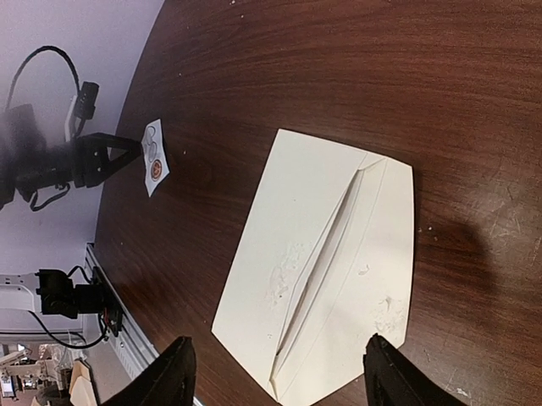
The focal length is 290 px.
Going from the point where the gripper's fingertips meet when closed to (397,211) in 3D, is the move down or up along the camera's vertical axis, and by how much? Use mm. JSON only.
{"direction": "up", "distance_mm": 48}

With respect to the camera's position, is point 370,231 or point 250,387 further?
point 250,387

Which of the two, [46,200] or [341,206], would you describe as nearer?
[341,206]

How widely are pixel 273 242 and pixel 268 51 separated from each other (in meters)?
0.20

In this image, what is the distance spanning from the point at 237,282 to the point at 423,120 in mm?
210

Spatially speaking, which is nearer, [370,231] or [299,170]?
[370,231]

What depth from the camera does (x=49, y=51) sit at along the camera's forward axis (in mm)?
460

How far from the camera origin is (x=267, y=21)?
29.5cm

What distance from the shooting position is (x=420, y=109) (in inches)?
6.90

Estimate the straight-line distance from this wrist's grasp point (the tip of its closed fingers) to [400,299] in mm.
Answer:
111

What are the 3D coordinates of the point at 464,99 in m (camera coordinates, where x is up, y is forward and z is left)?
(0.068, 0.154, -0.126)

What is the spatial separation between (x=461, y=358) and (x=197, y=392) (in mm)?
294

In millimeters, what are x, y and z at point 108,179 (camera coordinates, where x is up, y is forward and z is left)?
(49, 580, 378)

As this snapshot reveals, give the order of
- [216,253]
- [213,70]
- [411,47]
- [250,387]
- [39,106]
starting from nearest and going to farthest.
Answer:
1. [411,47]
2. [250,387]
3. [216,253]
4. [213,70]
5. [39,106]

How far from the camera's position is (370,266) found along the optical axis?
18.6 centimetres

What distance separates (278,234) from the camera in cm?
24.0

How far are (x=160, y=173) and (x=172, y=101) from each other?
11.9 centimetres

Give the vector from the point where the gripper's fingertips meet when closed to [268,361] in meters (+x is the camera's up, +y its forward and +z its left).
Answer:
(-0.088, 0.136, 0.008)

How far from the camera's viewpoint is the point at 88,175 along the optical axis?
1.046 ft

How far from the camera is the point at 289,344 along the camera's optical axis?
0.713ft

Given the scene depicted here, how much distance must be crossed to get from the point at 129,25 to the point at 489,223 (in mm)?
822

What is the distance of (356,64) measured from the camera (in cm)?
21.2

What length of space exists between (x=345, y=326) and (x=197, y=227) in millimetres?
199

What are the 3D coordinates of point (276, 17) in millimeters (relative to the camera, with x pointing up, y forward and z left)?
(212, 285, -2)

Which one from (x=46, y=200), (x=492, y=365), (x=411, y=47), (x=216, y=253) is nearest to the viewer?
(x=492, y=365)

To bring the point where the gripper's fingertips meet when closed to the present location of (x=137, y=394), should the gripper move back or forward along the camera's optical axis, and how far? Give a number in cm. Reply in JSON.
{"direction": "back", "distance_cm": 3.7}

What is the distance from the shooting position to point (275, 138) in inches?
10.22
